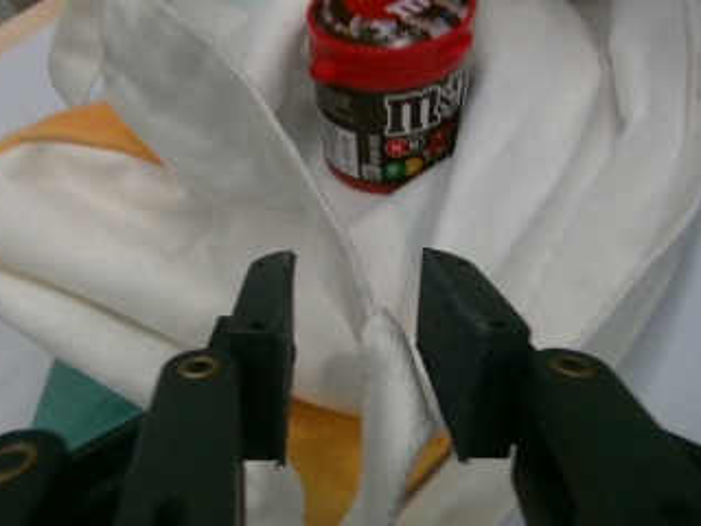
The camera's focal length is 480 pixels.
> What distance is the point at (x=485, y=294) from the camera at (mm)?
approx. 86 millimeters
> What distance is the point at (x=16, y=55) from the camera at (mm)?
approx. 327 millimeters
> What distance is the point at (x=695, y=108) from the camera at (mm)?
approx. 212 millimeters
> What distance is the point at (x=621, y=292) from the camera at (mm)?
approx. 167 millimeters
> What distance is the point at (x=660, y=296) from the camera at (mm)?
approx. 181 millimeters
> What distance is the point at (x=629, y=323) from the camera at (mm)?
approx. 171 millimeters
